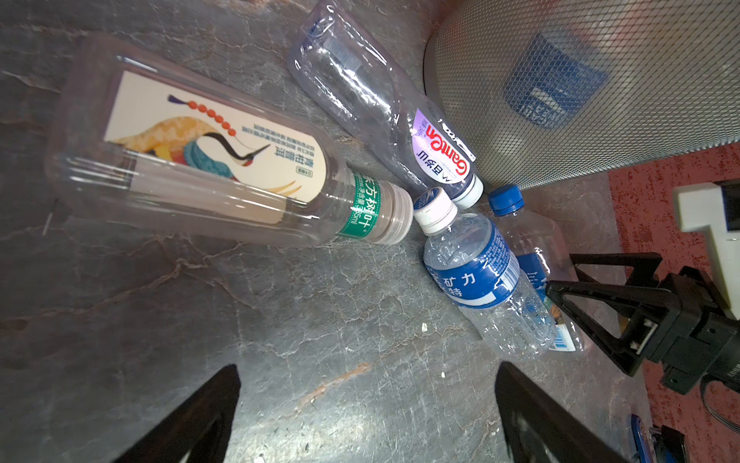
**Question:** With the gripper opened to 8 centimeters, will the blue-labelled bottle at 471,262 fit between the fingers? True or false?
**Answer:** true

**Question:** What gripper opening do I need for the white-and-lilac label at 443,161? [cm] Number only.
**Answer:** 3.0

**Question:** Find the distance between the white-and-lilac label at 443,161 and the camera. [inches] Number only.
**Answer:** 7.7

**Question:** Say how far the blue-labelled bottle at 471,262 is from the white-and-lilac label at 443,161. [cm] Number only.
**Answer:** 7.4

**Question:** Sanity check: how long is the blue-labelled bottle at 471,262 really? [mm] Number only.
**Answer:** 171

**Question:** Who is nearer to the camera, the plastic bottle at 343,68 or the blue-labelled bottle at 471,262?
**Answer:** plastic bottle

